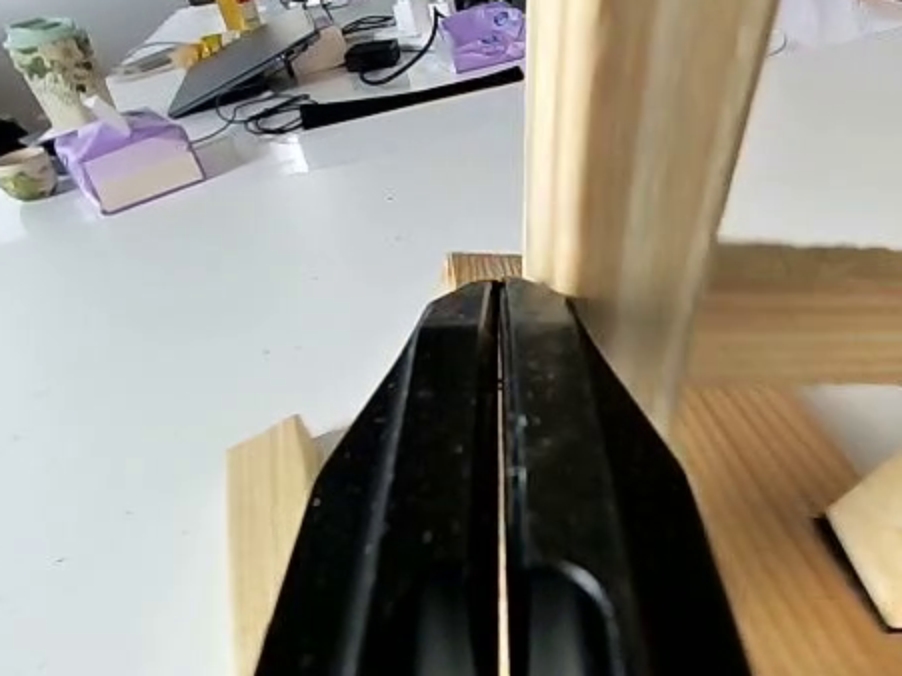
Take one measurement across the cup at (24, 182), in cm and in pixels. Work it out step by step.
Real size ~ 5.0 cm
Edge pixels: (15, 153), (31, 200)
Size in the image = sqrt((31 - 15)**2 + (200 - 153)**2) = 50 px
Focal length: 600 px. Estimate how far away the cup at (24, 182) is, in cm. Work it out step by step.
Distance = focal length * real size / size in the image = 600 * 5.0 / 50 = 60.0 cm
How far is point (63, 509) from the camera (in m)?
0.279
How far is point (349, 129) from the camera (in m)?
0.694
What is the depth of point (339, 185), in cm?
55.5
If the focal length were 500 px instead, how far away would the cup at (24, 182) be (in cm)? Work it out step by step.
Distance = focal length * real size / size in the image = 500 * 5.0 / 50 = 50.0 cm
